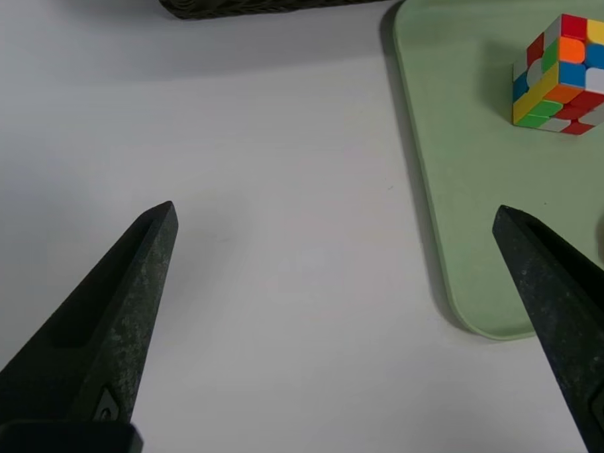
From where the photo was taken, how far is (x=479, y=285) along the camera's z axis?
0.295m

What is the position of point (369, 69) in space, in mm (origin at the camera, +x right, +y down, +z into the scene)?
(52, -120, 328)

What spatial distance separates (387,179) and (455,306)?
99mm

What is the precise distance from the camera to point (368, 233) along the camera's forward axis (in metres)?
0.298

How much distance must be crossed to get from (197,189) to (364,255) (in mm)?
124

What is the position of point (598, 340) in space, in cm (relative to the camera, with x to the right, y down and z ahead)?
(5.6, 2.1, 7.9)

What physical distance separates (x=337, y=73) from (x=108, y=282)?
27.6cm

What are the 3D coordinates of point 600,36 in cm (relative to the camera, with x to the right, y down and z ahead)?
(19.9, -12.6, 28.3)

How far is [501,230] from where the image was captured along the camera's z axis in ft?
0.393

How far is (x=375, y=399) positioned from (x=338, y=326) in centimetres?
5.2

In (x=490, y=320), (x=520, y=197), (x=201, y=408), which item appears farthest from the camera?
(x=520, y=197)

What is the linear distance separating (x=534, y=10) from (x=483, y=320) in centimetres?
26.0

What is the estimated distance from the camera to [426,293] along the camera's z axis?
292 mm

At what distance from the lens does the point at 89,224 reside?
285 millimetres

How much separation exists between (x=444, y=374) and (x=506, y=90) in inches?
8.66

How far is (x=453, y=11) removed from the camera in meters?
0.345

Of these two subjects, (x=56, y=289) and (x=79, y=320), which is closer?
(x=79, y=320)

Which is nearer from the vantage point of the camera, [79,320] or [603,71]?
[79,320]

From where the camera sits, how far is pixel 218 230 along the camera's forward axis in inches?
11.45

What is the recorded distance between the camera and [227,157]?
0.303 metres

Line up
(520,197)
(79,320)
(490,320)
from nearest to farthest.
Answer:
(79,320) < (490,320) < (520,197)

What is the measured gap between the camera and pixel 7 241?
0.279 metres

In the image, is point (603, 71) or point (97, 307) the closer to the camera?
point (97, 307)
